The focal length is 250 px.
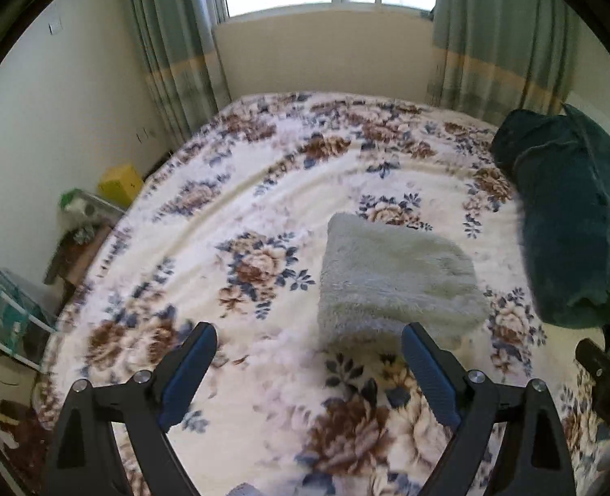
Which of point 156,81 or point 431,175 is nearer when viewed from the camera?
point 431,175

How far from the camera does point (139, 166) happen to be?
1647 mm

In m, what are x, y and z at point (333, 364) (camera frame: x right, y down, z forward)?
(0.050, 0.206, 0.410)

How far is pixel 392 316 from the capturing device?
1.213 feet

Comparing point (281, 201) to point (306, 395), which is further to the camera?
point (281, 201)

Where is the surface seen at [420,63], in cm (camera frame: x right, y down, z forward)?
(64.4, -103.5, 102.5)

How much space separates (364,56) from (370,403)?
1.562m

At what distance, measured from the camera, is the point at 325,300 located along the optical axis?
39.6 centimetres

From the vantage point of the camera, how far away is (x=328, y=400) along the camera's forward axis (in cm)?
37.2

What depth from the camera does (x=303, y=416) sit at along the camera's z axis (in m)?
0.360

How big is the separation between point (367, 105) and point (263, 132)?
1.655 feet

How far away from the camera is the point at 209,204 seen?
2.246 ft

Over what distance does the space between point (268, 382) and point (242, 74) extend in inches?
68.80

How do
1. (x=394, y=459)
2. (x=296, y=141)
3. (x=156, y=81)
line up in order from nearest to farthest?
1. (x=394, y=459)
2. (x=296, y=141)
3. (x=156, y=81)

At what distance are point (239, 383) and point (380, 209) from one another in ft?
1.684

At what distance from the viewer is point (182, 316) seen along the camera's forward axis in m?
0.483

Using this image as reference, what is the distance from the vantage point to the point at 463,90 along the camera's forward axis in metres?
0.973

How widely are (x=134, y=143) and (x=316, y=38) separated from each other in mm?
1513

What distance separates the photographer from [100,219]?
108.3 cm

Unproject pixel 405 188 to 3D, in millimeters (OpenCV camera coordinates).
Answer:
(284, -170, 662)

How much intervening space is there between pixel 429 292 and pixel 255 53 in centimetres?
165.4

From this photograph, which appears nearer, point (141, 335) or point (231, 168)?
point (141, 335)

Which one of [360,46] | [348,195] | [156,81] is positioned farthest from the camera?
[156,81]
